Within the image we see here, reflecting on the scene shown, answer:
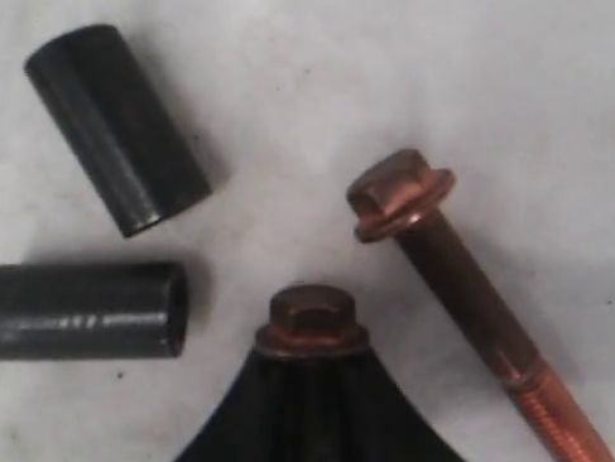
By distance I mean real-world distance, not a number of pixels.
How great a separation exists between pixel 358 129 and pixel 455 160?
0.019 meters

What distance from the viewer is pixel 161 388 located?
0.124 m

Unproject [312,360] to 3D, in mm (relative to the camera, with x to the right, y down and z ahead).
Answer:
(1, 22, 106)

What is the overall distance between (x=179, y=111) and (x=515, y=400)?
82mm

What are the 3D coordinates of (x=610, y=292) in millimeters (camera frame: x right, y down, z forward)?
(58, 12, 122)

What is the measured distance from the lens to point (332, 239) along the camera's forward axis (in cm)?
12.0

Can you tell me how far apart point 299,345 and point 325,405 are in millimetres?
11

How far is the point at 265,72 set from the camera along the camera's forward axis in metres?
0.115

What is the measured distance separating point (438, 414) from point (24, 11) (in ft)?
0.360

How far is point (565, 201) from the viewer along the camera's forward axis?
11.9 cm

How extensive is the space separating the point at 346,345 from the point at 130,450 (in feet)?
0.168

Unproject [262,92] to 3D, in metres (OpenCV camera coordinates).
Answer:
(-0.008, -0.026, 0.115)

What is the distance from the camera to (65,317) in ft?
0.345

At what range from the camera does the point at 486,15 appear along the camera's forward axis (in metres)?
0.115

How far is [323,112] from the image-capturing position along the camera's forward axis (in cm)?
11.6

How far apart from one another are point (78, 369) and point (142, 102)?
0.055 m

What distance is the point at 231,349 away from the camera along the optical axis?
0.402 ft

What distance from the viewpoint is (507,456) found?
0.126 metres
